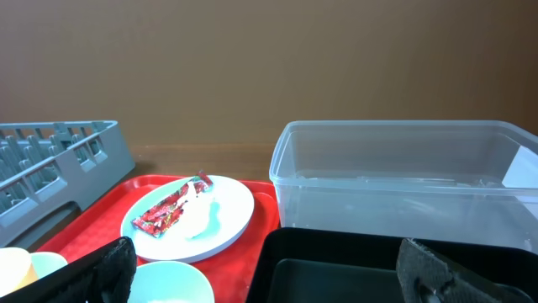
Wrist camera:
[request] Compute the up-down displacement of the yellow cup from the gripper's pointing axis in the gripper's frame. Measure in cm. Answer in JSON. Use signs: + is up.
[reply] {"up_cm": -11.4}
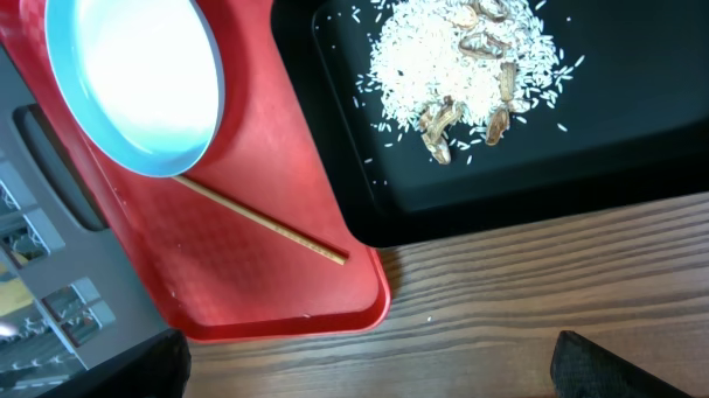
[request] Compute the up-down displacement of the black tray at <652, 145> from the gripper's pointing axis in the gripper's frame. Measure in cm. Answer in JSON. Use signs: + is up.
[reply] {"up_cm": 1.1}
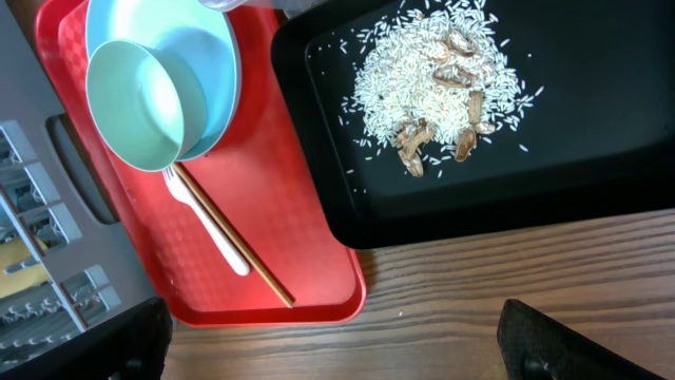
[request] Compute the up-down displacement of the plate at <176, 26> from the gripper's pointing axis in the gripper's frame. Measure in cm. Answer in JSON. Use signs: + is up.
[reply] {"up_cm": 7.7}
